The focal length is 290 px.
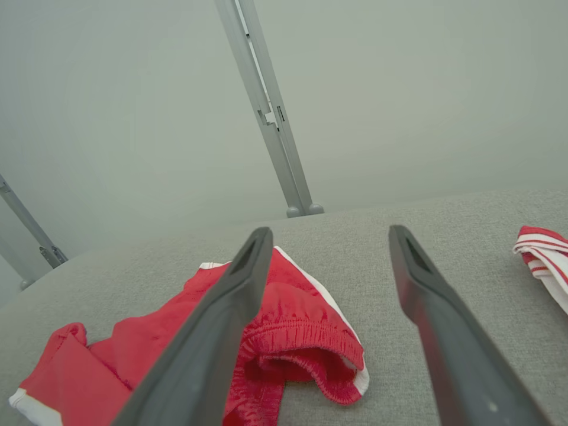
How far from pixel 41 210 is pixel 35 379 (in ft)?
3.485

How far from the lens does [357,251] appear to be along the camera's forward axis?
0.335 meters

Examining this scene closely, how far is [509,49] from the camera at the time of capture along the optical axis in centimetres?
48.6

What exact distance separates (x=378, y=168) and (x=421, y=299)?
64.7 cm

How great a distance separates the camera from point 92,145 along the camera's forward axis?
0.906 meters

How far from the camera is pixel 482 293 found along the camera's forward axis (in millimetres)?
228

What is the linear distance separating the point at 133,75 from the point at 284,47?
0.397m

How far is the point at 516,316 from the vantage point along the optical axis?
20.1 centimetres

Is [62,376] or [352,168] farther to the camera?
[352,168]

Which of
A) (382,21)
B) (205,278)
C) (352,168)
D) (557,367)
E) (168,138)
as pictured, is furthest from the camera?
(168,138)

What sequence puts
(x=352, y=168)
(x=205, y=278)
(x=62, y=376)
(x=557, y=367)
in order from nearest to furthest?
(x=557, y=367) < (x=62, y=376) < (x=205, y=278) < (x=352, y=168)

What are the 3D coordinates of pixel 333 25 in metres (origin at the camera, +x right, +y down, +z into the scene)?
(0.099, -0.374, 0.564)

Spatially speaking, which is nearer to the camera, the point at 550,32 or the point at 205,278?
the point at 205,278

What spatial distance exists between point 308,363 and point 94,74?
898 mm

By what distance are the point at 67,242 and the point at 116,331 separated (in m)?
1.126

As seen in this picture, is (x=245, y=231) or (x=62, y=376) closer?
(x=62, y=376)

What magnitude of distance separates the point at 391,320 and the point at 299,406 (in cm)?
9.8

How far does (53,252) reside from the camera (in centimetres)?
120.5

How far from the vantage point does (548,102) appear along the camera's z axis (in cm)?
50.2

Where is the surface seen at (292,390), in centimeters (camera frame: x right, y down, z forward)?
(0.7, 13.2, 21.7)

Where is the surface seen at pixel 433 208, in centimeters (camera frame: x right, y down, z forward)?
(20.3, -0.6, 37.5)

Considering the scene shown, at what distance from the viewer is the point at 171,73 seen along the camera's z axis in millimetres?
722

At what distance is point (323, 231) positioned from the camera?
405 mm
